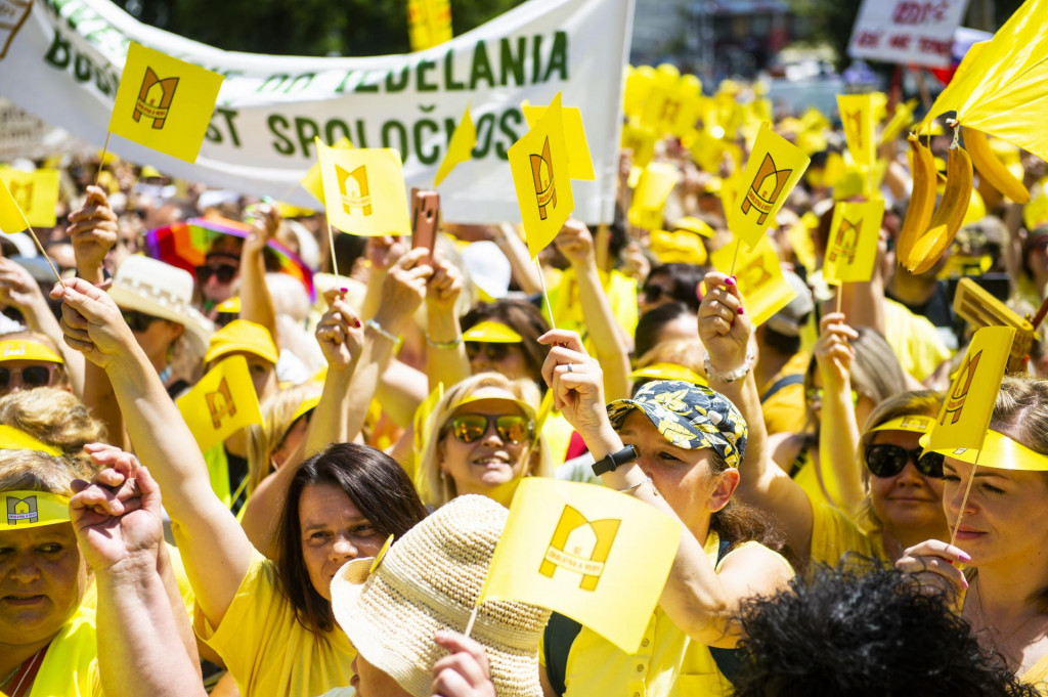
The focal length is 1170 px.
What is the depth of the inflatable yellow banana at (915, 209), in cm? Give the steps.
Opposite edges: (919, 137), (905, 267)
Real size ≈ 34.6 cm
Apparent size = sqrt((919 - 905)^2 + (267 - 137)^2) = 131 px
Distance from the camera = focal length * real size / apparent size = 1170 * 34.6 / 131 = 309.0 cm
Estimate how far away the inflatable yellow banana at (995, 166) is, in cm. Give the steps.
Opposite edges: (963, 126), (1024, 203)
Real size ≈ 26.3 cm
Apparent size = sqrt((1024 - 963)^2 + (203 - 126)^2) = 98 px
Distance from the camera = focal length * real size / apparent size = 1170 * 26.3 / 98 = 314.0 cm
